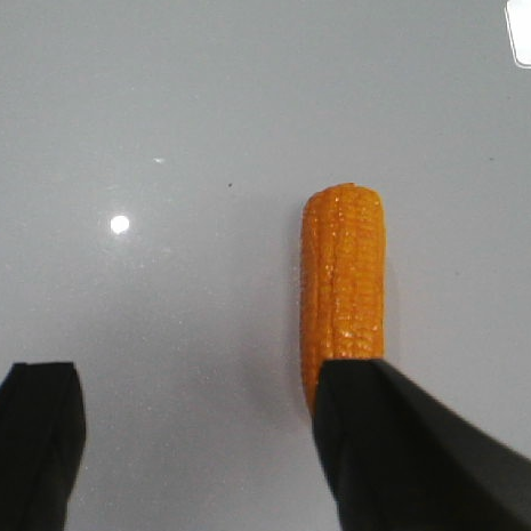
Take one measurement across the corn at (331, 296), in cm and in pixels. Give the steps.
Physical size ≈ 4.1 cm
Endpoints: (301, 296), (385, 297)
Size in the image = sqrt((385 - 301)^2 + (297 - 296)^2) = 84 px
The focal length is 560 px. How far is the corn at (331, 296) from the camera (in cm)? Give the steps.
Depth = focal length * physical size / size in the image = 560 * 4.1 / 84 = 27.3 cm
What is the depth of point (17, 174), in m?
0.380
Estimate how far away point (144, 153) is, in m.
0.379
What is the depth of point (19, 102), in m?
0.410
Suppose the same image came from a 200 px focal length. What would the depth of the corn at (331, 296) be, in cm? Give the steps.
Depth = focal length * physical size / size in the image = 200 * 4.1 / 84 = 9.8 cm
